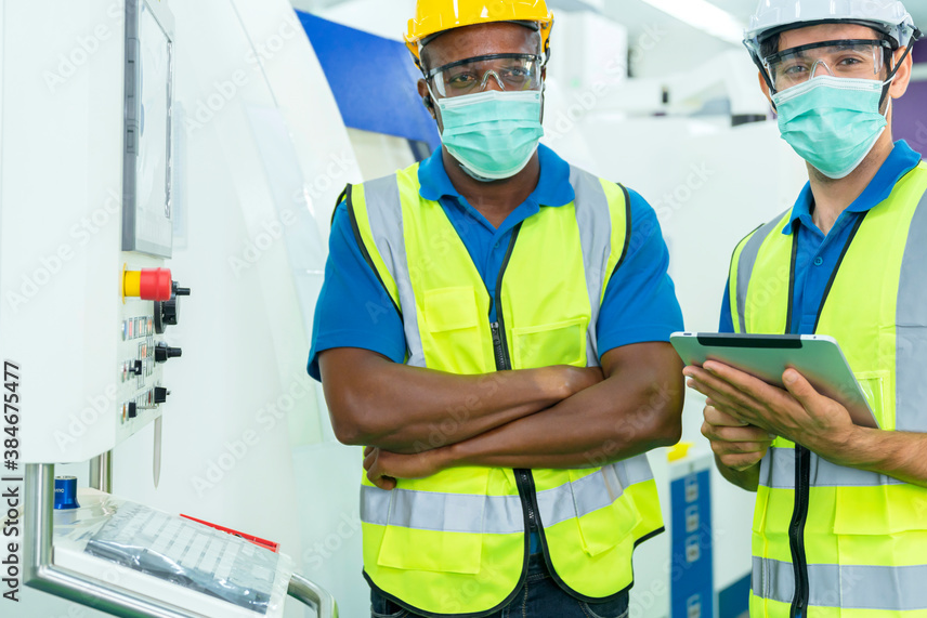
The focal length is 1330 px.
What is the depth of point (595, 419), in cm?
188.9
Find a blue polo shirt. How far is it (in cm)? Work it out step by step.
Position in the image: (488, 246)
Edges: (323, 285), (667, 259)
Size in the image = √((667 - 323)² + (285 - 259)²) = 345 px
Real size ≈ 51.7 cm
Depth = focal length · real size / size in the image = 1330 · 51.7 / 345 = 199.3 cm
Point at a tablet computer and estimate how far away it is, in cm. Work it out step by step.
Position in the image: (780, 358)
Edges: (674, 332), (862, 391)
Size in the image = √((862 - 674)² + (391 - 332)²) = 197 px
Real size ≈ 24.3 cm
Depth = focal length · real size / size in the image = 1330 · 24.3 / 197 = 164.1 cm
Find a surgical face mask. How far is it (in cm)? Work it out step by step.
Position in the image: (832, 121)
Edges: (779, 119), (885, 123)
Size in the image = √((885 - 779)² + (123 - 119)²) = 106 px
Real size ≈ 15.1 cm
Depth = focal length · real size / size in the image = 1330 · 15.1 / 106 = 189.5 cm
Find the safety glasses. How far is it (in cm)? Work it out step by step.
Position in the image: (827, 61)
Edges: (766, 70), (891, 48)
Size in the image = √((891 - 766)² + (70 - 48)²) = 127 px
Real size ≈ 18.3 cm
Depth = focal length · real size / size in the image = 1330 · 18.3 / 127 = 191.6 cm
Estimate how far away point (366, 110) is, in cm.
265.0
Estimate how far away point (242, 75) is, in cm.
230.8
